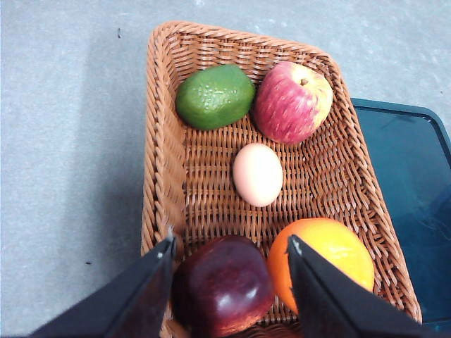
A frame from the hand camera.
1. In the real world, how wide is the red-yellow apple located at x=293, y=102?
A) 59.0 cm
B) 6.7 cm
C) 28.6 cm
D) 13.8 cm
B)
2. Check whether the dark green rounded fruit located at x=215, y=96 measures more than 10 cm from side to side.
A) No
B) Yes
A)
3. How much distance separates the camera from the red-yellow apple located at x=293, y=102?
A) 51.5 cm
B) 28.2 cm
B)
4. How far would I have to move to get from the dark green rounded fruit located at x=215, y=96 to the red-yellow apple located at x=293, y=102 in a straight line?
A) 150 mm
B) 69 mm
B)
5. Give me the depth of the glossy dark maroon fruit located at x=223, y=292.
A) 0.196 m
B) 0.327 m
A)
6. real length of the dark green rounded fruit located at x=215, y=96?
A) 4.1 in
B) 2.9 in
B)
